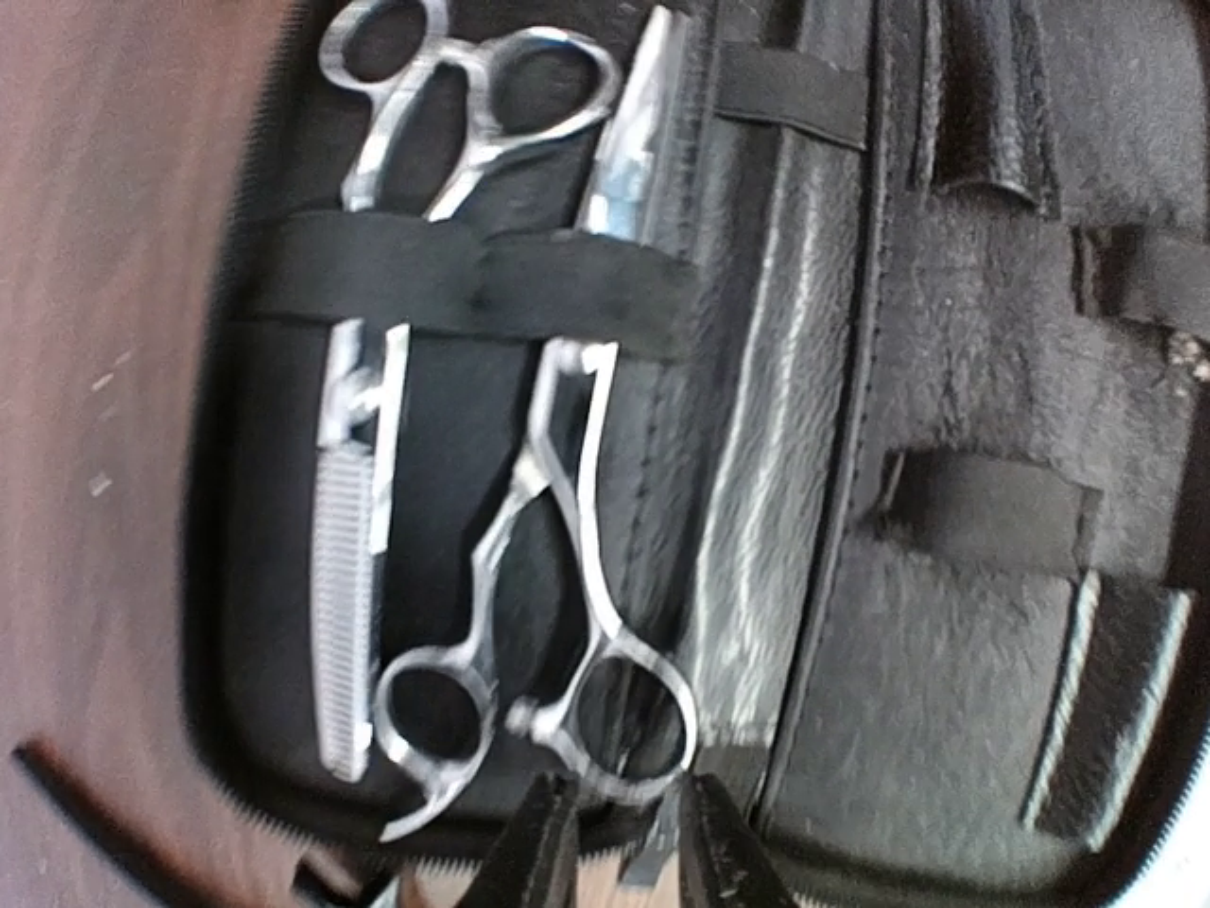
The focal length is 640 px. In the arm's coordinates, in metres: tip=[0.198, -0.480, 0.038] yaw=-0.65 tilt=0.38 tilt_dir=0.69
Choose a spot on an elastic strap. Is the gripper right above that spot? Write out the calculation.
Elastic strap: pixel (475, 284)
Where the gripper would land: (617, 747)
Error right in the picture ≈ -0.025 m
Error up in the picture ≈ 0.084 m
Picture right, in the arm's axes = (cos(yaw), sin(yaw)) = (cos(-0.65), sin(-0.65)) = (0.796, -0.605)
Picture up, in the arm's axes = (-sin(yaw), cos(yaw)) = (0.605, 0.796)
Move = error right × picture right + error up × picture up = -0.025 × (0.796, -0.605) + 0.084 × (0.605, 0.796) = (0.031, 0.082) m
Target = tip + move = (0.198, -0.480) + (0.031, 0.082) = (0.229, -0.398) m
Distance to move = √(0.031² + 0.082²) = 0.088 m
Lined up (within 0.02 m)? 0.088 ≥ 0.02, so no
